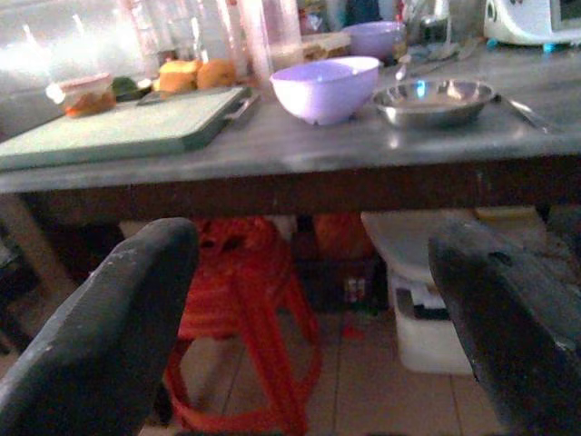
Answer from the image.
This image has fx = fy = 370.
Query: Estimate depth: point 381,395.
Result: I'd estimate 89.9cm.
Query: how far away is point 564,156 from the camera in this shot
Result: I'd say 36.2cm.
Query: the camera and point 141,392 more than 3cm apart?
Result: Yes.
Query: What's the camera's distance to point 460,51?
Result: It's 75.2cm away.
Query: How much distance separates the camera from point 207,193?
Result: Looks like 46.0cm.
